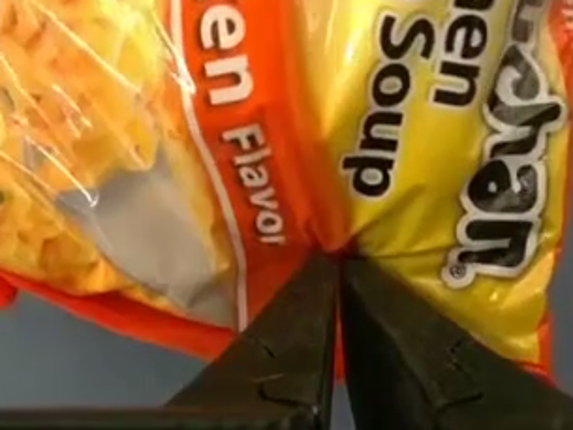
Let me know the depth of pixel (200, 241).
It's roughly 4.0 inches from the lens.
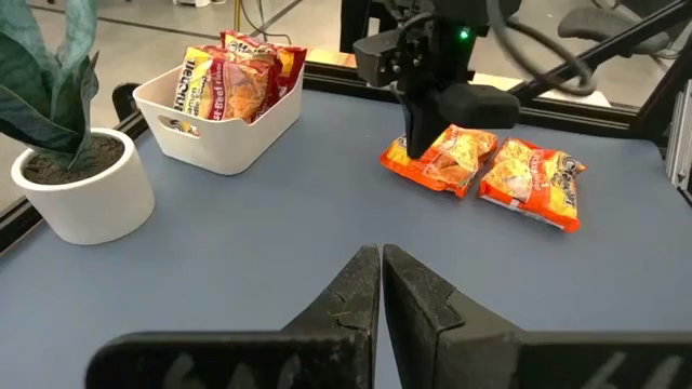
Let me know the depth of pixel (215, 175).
It's roughly 16.6 inches from the lens.
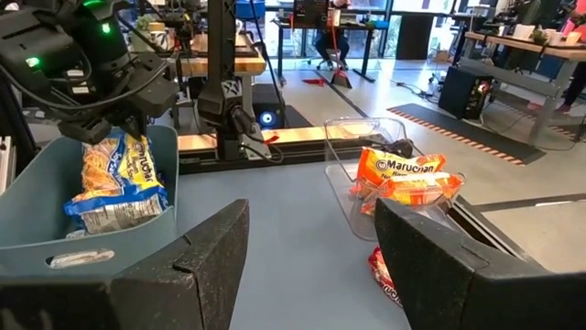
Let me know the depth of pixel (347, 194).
It's roughly 21.9 inches from the lens.
